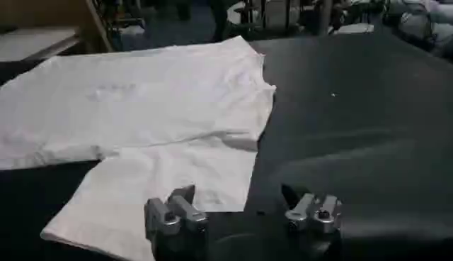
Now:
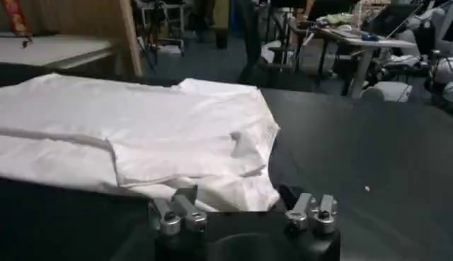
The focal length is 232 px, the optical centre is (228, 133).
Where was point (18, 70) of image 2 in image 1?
[1, 68]
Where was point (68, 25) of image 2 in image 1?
[22, 18]
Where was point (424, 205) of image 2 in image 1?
[372, 97]
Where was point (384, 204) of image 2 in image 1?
[345, 102]
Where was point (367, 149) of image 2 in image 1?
[331, 71]
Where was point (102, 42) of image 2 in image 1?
[69, 30]
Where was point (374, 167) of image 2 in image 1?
[337, 82]
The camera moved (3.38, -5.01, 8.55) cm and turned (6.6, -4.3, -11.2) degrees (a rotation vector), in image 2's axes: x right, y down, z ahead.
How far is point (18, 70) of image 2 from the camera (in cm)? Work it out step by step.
Match in image 1: (1, 68)
Lens distortion: small
Corrected for the turn = (1, 68) rotated by (-6.6, 4.3, 11.2) degrees = (52, 62)
Parallax in x = 52 - 18 = 34 px
Pixels from centre = 52 - 228 = -176 px
Depth = (focal length * move right - pixels from centre * move ahead) / parallax = (232 * 3.38 - (-176) * 8.55) / 34 = (784.16 - (-1504.8)) / 34 = 2288.96 / 34 = 67.3 cm
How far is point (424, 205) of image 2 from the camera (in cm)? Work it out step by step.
Match in image 1: (372, 97)
Lens distortion: small
Corrected for the turn = (372, 97) rotated by (-6.6, 4.3, 11.2) degrees = (398, 154)
Parallax in y = 154 - 205 = -51 px
Pixels from centre = 154 - 133 = 21 px
Depth = (focal length * move down - pixels from centre * move ahead) / parallax = (232 * (-5.01) - 21 * 8.55) / (-51) = (-1162.32 - 179.55) / (-51) = -1341.87 / (-51) = 26.3 cm
